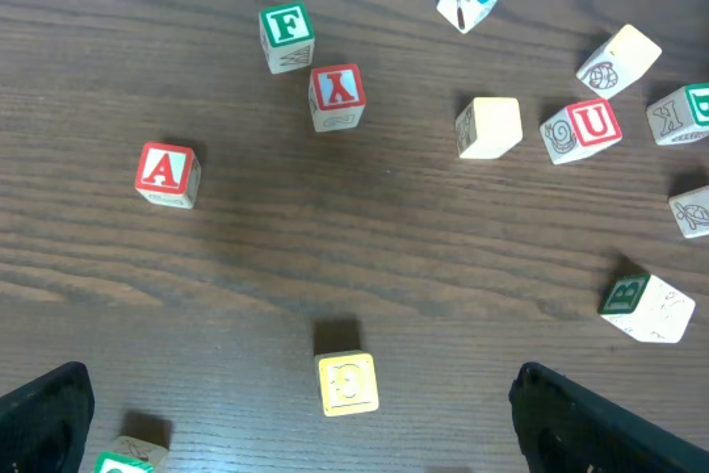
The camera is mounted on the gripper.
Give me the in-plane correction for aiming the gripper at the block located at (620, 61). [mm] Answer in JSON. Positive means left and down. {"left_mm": -215, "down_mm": -54}
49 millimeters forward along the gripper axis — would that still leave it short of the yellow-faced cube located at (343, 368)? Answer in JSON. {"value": true}
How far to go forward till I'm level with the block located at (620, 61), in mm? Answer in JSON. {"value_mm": 234}
